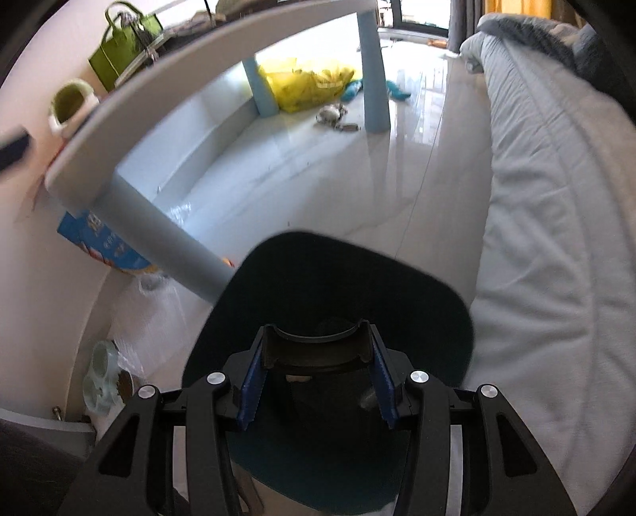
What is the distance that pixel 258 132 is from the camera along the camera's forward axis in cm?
79.1

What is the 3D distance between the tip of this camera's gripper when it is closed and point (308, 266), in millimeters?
146

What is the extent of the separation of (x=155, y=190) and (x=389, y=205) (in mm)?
722

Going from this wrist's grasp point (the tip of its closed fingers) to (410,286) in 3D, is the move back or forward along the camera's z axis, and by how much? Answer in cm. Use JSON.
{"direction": "forward", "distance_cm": 7.9}

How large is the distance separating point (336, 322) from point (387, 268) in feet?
0.808

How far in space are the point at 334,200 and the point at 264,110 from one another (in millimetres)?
568

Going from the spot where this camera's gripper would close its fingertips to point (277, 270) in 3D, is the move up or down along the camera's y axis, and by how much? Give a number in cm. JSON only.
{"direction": "up", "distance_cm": 3.4}

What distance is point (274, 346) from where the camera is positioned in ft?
0.365

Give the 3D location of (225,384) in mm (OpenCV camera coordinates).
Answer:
(-31, 39, 72)

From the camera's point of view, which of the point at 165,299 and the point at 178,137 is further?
the point at 178,137

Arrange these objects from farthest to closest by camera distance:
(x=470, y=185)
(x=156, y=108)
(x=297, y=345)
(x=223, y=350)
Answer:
(x=470, y=185) > (x=223, y=350) > (x=156, y=108) > (x=297, y=345)

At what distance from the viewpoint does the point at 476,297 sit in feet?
0.739

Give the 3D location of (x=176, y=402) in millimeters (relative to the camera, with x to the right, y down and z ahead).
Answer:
(-48, 46, 65)

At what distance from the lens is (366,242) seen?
0.528m

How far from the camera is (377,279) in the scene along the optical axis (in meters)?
0.235

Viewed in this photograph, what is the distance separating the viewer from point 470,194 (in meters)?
0.522

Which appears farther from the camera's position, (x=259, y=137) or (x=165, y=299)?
(x=259, y=137)

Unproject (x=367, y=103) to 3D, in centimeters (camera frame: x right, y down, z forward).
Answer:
(15.2, -49.8, 60.5)

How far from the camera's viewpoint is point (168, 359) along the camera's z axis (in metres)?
0.502

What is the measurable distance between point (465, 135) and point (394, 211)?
43.9 centimetres

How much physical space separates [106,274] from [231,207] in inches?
18.37

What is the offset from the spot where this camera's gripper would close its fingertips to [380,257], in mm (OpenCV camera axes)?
(53, -45, 73)

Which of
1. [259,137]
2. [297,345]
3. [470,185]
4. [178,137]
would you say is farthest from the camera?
[259,137]

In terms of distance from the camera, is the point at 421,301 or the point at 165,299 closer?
the point at 421,301

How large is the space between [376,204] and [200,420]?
0.574m

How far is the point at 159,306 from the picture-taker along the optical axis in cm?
56.8

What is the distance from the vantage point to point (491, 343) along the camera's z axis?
0.472 feet
